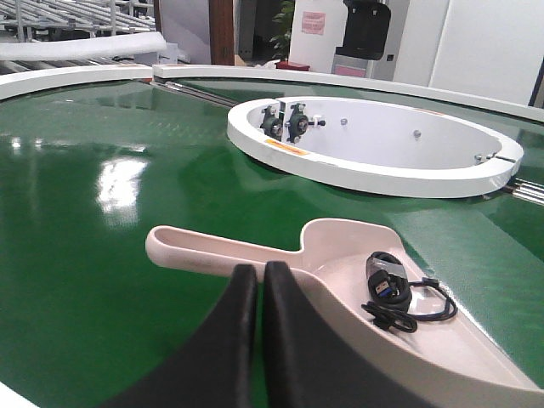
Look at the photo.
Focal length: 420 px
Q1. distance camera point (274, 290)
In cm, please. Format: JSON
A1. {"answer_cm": 10.1}

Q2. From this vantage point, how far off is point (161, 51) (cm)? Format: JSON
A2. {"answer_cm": 176.7}

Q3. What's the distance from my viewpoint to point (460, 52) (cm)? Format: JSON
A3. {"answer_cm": 338.9}

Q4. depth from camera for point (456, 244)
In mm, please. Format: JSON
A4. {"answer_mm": 514}

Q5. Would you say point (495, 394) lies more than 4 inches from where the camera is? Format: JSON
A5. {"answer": true}

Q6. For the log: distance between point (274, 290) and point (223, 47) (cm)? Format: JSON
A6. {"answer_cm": 196.7}

